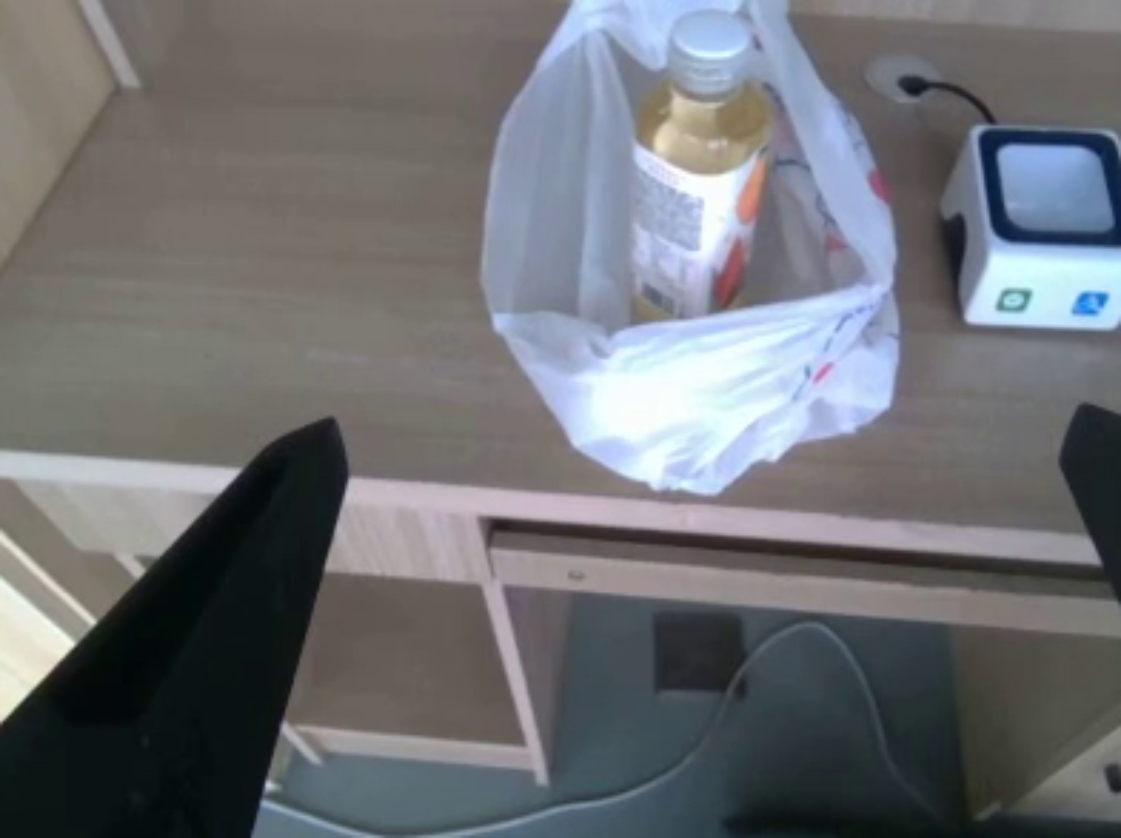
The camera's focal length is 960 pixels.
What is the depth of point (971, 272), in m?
0.539
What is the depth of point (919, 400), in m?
0.525
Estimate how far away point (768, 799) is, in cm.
106.3
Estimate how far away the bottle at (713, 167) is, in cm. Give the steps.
True size ≈ 6.6 cm
Edge pixels: (634, 165), (768, 169)
Apparent size = √((768 - 634)² + (169 - 165)²) = 134 px
Distance from the camera = focal length × true size / apparent size = 960 × 6.6 / 134 = 47.3 cm
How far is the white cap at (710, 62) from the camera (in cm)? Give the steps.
True size ≈ 3.7 cm
Edge pixels: (710, 12), (710, 95)
Apparent size = 95 - 12 = 83 px
Distance from the camera = focal length × true size / apparent size = 960 × 3.7 / 83 = 42.8 cm
